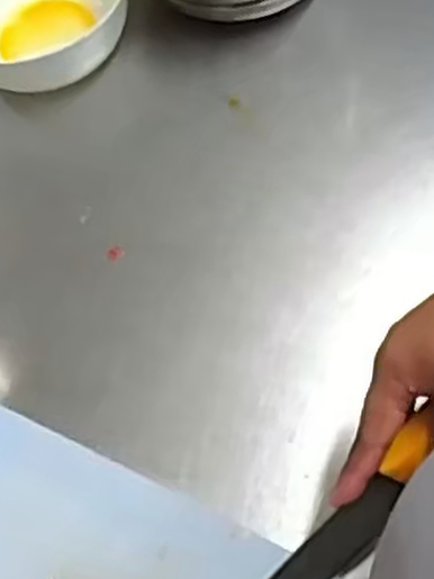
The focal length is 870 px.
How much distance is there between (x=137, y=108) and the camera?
31.97 inches

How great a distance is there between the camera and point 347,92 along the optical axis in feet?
2.612

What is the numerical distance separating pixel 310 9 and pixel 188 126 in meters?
0.180

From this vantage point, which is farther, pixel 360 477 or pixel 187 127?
pixel 187 127

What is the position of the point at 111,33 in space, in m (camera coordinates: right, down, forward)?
(-0.098, -0.237, 0.785)

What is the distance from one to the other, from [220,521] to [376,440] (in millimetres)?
141

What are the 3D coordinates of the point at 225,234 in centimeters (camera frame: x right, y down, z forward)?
(0.7, -4.6, 72.1)

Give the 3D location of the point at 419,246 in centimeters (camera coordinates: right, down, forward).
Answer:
(17.1, -3.6, 73.3)

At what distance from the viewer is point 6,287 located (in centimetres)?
73.2

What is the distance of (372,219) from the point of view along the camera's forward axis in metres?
0.734

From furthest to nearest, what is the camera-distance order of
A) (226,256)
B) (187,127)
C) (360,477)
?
(187,127) > (226,256) > (360,477)

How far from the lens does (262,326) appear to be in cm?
69.3

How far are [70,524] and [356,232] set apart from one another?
1.030 ft

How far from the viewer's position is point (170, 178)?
2.513ft

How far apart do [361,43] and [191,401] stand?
393 mm

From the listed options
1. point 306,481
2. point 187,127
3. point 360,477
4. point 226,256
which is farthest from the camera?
point 187,127

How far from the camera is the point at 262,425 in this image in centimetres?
66.2

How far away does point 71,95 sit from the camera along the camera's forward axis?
2.668 ft

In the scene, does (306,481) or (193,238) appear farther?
(193,238)

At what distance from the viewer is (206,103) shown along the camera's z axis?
0.815 meters

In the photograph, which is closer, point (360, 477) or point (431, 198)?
point (360, 477)

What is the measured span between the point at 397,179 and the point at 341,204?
0.056 metres

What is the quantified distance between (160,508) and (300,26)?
47.7 cm
